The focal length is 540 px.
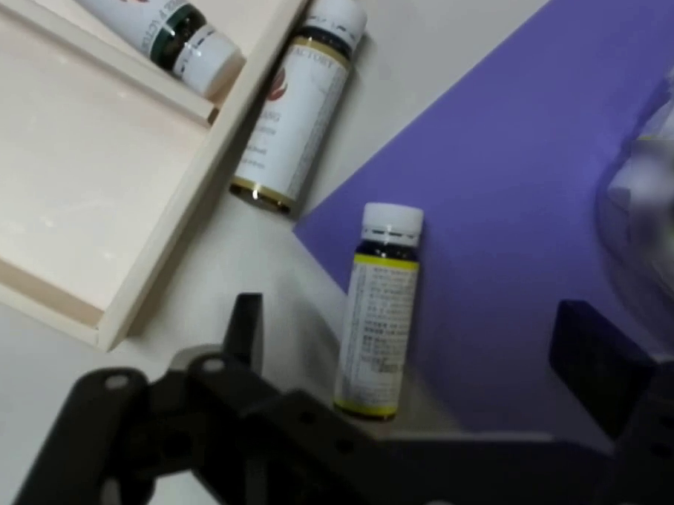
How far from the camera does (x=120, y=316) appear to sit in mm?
189

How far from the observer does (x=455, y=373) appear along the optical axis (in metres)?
0.225

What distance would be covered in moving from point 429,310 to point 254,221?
0.079 m

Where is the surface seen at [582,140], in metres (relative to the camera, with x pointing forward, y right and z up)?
(0.226, 0.099, 0.045)

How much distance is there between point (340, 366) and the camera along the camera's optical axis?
0.674 ft

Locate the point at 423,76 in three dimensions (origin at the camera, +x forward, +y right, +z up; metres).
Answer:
(0.217, 0.034, 0.070)

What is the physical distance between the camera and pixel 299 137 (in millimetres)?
191

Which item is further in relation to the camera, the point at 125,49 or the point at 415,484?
the point at 125,49

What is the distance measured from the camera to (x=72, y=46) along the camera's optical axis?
0.195m

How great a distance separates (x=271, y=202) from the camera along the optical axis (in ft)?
0.635

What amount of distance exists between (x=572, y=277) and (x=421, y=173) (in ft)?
0.249

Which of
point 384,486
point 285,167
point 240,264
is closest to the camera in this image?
point 384,486

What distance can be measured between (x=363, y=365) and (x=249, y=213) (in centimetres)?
7.3

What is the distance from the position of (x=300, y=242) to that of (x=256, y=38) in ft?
0.258

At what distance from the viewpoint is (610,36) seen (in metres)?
0.225

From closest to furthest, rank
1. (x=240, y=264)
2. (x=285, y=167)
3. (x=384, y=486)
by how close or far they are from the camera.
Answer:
(x=384, y=486)
(x=285, y=167)
(x=240, y=264)

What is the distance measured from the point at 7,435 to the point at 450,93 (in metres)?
0.219

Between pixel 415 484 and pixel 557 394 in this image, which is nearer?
pixel 415 484

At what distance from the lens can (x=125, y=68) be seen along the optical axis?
19.7 centimetres

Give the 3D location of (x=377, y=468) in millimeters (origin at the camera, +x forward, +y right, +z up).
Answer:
(79, 6, -31)

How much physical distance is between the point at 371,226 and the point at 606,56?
12.0 centimetres

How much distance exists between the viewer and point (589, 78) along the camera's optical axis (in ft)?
0.738

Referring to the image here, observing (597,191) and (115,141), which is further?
(597,191)
